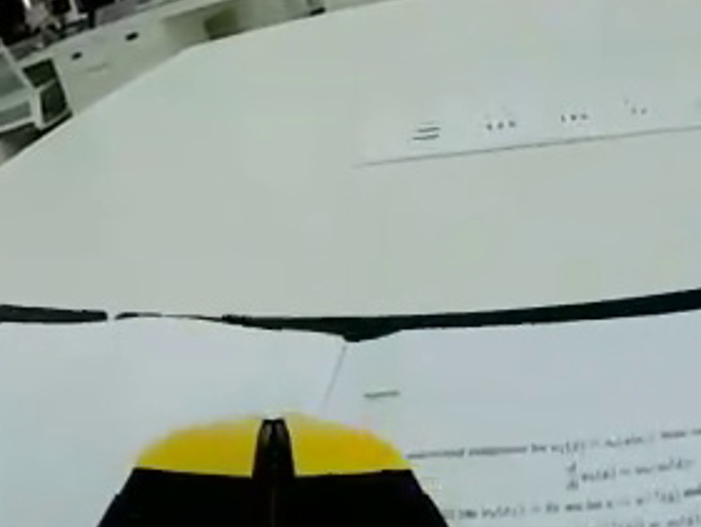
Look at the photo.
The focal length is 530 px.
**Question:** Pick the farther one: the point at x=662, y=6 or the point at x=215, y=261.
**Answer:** That's the point at x=662, y=6.

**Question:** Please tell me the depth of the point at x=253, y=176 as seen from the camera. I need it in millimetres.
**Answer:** It's 292 millimetres away.

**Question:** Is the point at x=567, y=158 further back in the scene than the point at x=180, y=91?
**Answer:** no

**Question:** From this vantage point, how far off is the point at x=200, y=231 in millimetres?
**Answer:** Approximately 249 millimetres.

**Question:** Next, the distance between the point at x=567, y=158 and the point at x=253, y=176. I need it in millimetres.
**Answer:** roughly 169 millimetres

